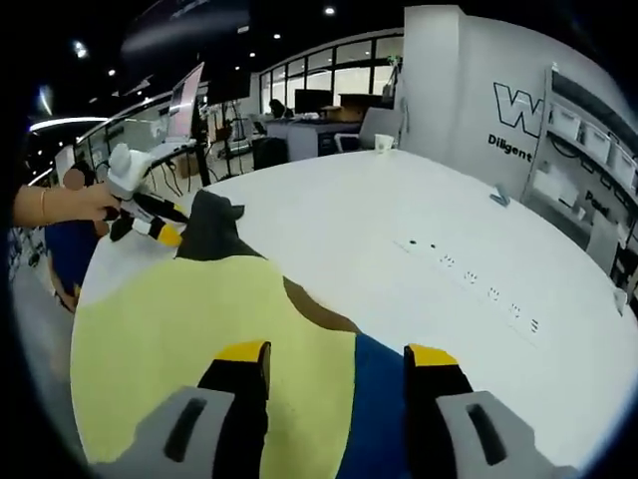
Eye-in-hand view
### Which is nearer to us in this shot, the surface at (219, 316) or the blue cloth located at (379, 399)?
The blue cloth located at (379, 399).

### How far is it from the surface at (219, 316) over to the blue cloth located at (379, 399)?
Approximately 16.9 cm.

### the surface at (487, 344) or the surface at (286, 148) nearer to camera
The surface at (487, 344).

### please estimate depth for the surface at (170, 371)
Approximately 13.4 cm.

### Is the camera more than 70 cm away from the surface at (478, 160)? True or false?
True.

### Distance of the surface at (478, 160) relative to the surface at (487, 344)?
Approximately 241.9 cm.

### please estimate depth for the surface at (319, 291)
Approximately 23.2 cm.

### What distance is the surface at (264, 215) from the camera at?
Approximately 36.3 cm.

